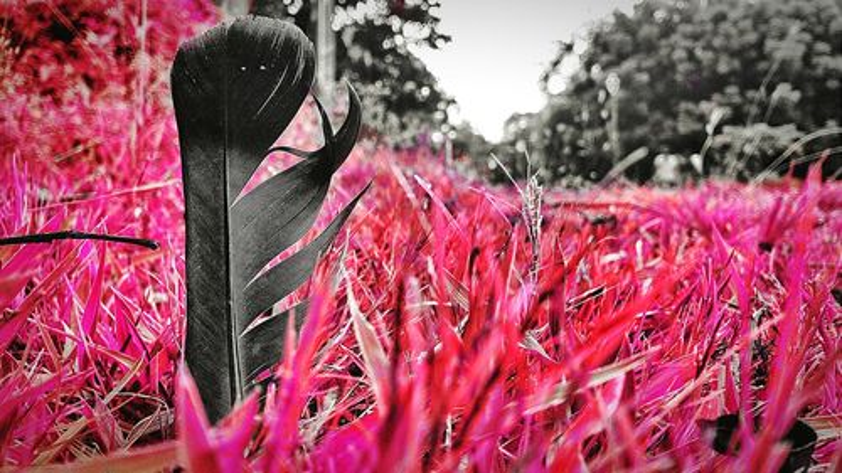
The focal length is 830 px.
Is the black feather near (260, 219)'s width under 4 cm? True or false?
false
Checking: how far is the black feather near (260, 219) from my camera right now?
approximately 26.9 cm
